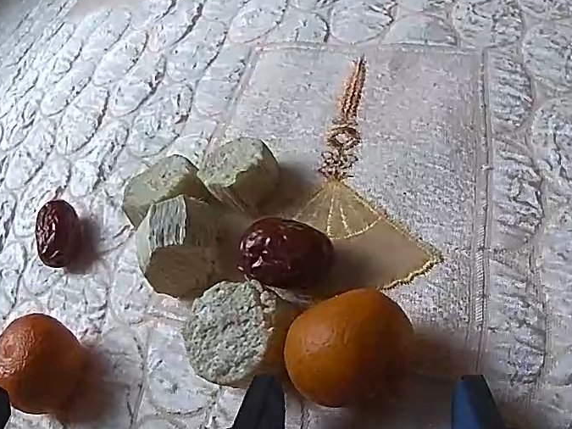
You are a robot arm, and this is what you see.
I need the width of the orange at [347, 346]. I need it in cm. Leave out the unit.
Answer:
3.1
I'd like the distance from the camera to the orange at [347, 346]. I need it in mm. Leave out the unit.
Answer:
113
